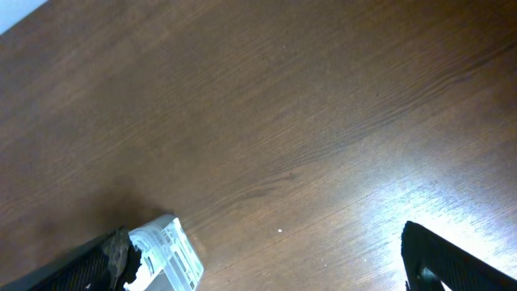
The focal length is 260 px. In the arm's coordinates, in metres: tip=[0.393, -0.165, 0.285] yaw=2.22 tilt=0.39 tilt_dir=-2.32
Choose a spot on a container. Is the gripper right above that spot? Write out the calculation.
Container: at (171, 269)
Going straight down, the gripper lands at: (270, 158)
Error right in the picture ≈ -0.118 m
Error up in the picture ≈ -0.129 m
Picture right, in the arm's axes = (cos(yaw), sin(yaw)) = (cos(2.22), sin(2.22)) = (-0.605, 0.797)
Picture up, in the arm's axes = (-sin(yaw), cos(yaw)) = (-0.797, -0.605)
Move = error right × picture right + error up × picture up = -0.118 × (-0.605, 0.797) + (-0.129) × (-0.797, -0.605) = (0.174, -0.016) m
Target = tip + move = (0.393, -0.165) + (0.174, -0.016) = (0.567, -0.181) m
Distance to move = √(0.174² + (-0.016)²) = 0.175 m
Lined up (within 0.02 m)? 0.175 ≥ 0.02, so no
